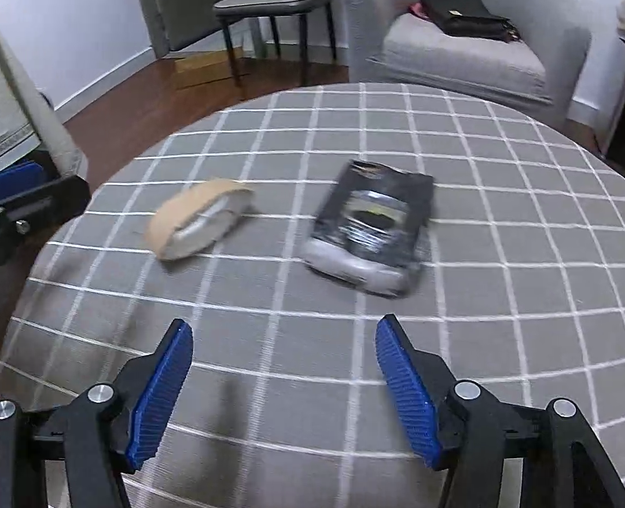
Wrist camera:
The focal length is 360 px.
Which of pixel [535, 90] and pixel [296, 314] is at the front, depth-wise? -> Pixel [296, 314].
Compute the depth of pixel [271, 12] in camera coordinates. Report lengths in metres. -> About 1.036 m.
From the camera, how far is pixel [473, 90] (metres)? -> About 0.841 m.
